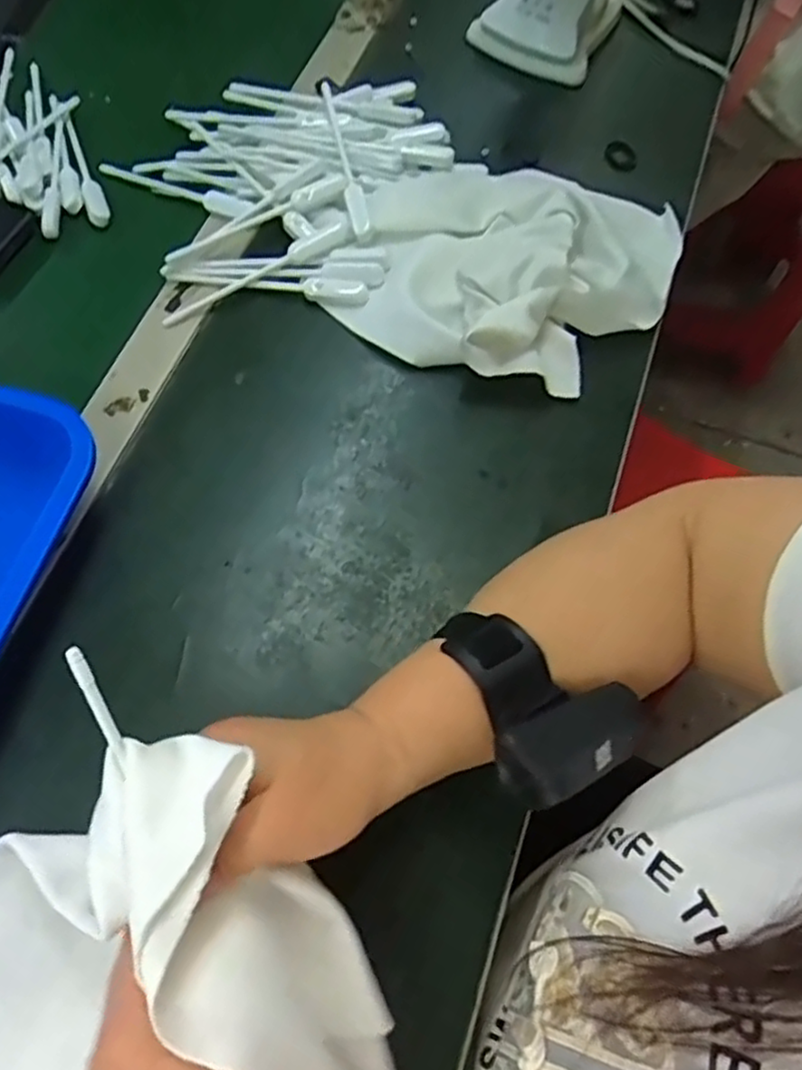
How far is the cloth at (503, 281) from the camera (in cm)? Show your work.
Edge pixels: (368, 212), (667, 300)
Physical span ~ 21.7 cm
Span in pixels = sqrt((667 - 368)**2 + (300 - 212)**2) = 312 px
Focal length ~ 700 px
Depth = focal length * physical span / span in pixels = 700 * 21.7 / 312 = 48.7 cm
